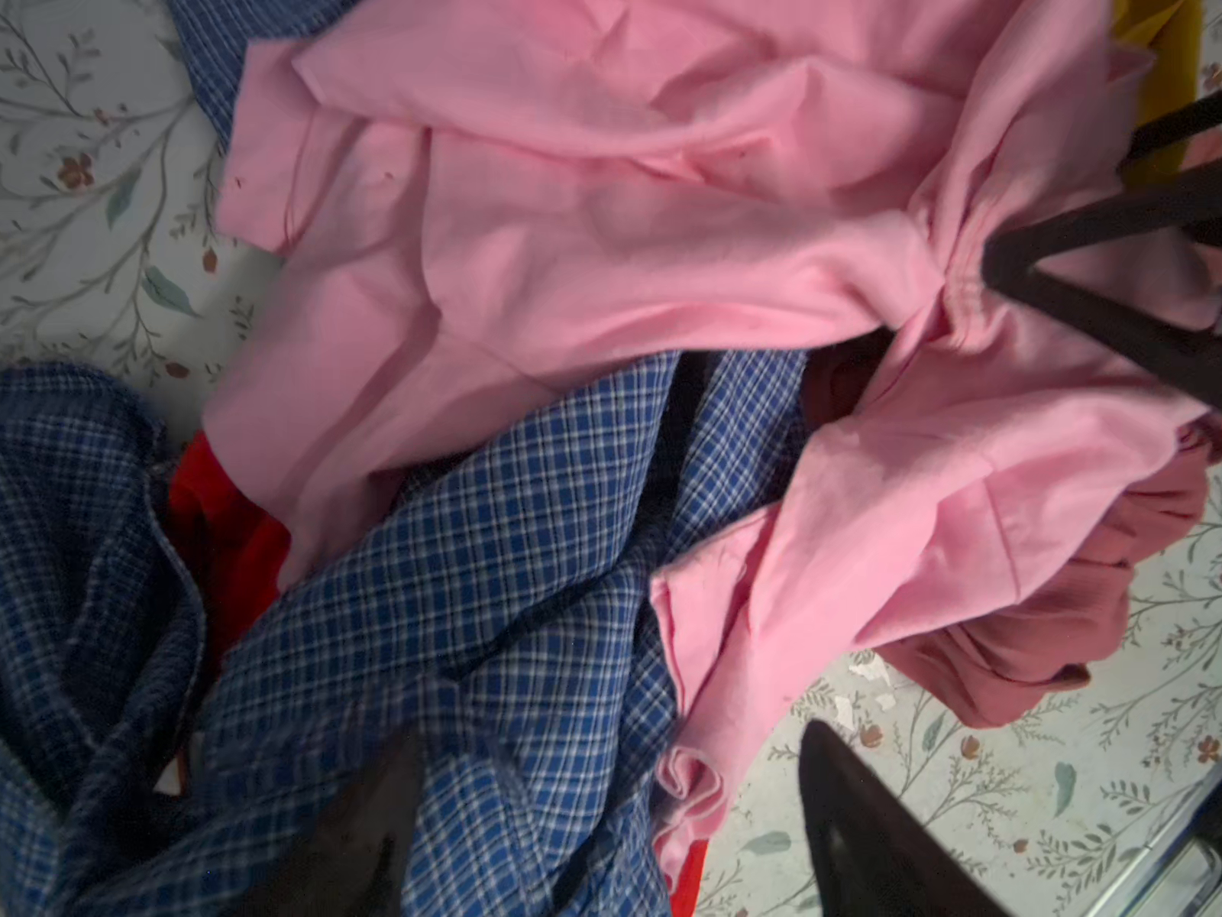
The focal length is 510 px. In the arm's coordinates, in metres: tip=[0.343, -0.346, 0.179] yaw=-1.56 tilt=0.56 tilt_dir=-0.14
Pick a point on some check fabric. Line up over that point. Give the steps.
Check fabric: pixel (479, 628)
Where the gripper would land: (589, 678)
Error right in the picture: about -0.028 m
Error up in the picture: about 0.013 m
Picture right, in the arm's axes = (cos(yaw), sin(yaw)) = (cos(-1.56), sin(-1.56)) = (0.011, -1.000)
Picture up, in the arm's axes = (-sin(yaw), cos(yaw)) = (1.000, 0.011)
Move = error right * picture right + error up * picture up = -0.028 * (0.011, -1.000) + 0.013 * (1.000, 0.011) = (0.013, 0.028) m
Target = tip + move = (0.343, -0.346) + (0.013, 0.028) = (0.356, -0.318) m
Distance to move = sqrt(0.013^2 + 0.028^2) = 0.031 m
Lined up before moving (within 0.02 m)? 0.031 >= 0.02, so no
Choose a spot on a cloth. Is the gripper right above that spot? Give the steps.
Cloth: pixel (229, 539)
Where the gripper would land: (589, 678)
Error right in the picture: about -0.125 m
Error up in the picture: about 0.032 m
Picture right, in the arm's axes = (cos(yaw), sin(yaw)) = (cos(-1.56), sin(-1.56)) = (0.011, -1.000)
Picture up, in the arm's axes = (-sin(yaw), cos(yaw)) = (1.000, 0.011)
Move = error right * picture right + error up * picture up = -0.125 * (0.011, -1.000) + 0.032 * (1.000, 0.011) = (0.031, 0.125) m
Target = tip + move = (0.343, -0.346) + (0.031, 0.125) = (0.374, -0.221) m
Distance to move = sqrt(0.031^2 + 0.125^2) = 0.129 m
Lined up (within 0.02 m)? 0.129 >= 0.02, so no
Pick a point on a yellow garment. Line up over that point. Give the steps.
Yellow garment: pixel (1176, 36)
Where the gripper would land: (589, 678)
Error right in the picture: about 0.239 m
Error up in the picture: about 0.217 m
Picture right, in the arm's axes = (cos(yaw), sin(yaw)) = (cos(-1.56), sin(-1.56)) = (0.011, -1.000)
Picture up, in the arm's axes = (-sin(yaw), cos(yaw)) = (1.000, 0.011)
Move = error right * picture right + error up * picture up = 0.239 * (0.011, -1.000) + 0.217 * (1.000, 0.011) = (0.220, -0.237) m
Target = tip + move = (0.343, -0.346) + (0.220, -0.237) = (0.563, -0.583) m
Distance to move = sqrt(0.220^2 + (-0.237)^2) = 0.323 m
Lined up before moving (within 0.02 m)? 0.323 >= 0.02, so no
